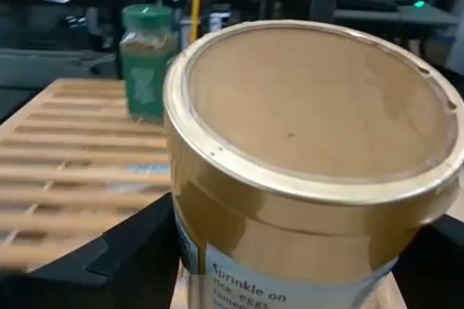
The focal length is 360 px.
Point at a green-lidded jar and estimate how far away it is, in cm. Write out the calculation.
Pixel: (148, 42)
Opposite edges: (148, 4), (148, 121)
Apparent span = 121 - 4 = 117 px
Real span ≈ 10.9 cm
Depth = focal length · real span / apparent span = 360 · 10.9 / 117 = 33.5 cm
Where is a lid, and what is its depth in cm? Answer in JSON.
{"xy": [312, 109], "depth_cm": 10.5}
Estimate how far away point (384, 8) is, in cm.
92.2
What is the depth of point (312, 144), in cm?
10.9
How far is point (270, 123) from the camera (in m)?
0.106
